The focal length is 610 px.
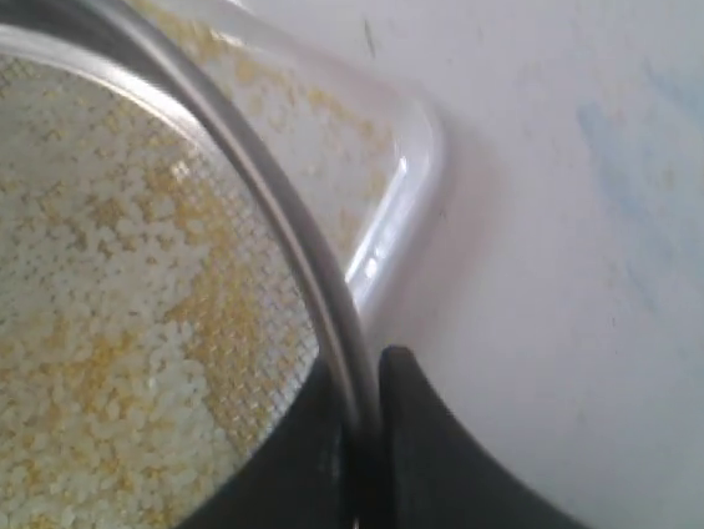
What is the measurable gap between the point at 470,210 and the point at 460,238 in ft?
0.04

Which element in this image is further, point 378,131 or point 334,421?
point 378,131

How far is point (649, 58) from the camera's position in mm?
228

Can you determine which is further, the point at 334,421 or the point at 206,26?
the point at 206,26

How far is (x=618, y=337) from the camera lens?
0.22m

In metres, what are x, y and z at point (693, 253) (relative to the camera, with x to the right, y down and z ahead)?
(0.123, -0.004, 0.223)

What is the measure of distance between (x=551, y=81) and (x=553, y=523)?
199 millimetres

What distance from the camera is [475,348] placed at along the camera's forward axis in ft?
0.74

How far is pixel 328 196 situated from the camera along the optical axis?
0.23 meters

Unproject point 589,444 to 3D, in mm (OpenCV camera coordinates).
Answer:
(83, 63, 220)

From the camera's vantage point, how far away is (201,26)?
0.24 m

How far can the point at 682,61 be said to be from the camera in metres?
0.23

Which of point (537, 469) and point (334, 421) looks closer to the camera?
point (334, 421)

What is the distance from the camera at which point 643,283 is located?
0.22m

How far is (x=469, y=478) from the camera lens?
74mm

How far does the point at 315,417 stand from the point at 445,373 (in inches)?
5.52

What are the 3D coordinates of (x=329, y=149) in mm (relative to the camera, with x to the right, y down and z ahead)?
(-9, -44, 231)

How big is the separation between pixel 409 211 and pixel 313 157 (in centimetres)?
4.2

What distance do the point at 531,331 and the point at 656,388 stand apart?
0.05m

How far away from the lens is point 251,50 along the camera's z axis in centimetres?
23.6

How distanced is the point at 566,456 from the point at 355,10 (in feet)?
0.60
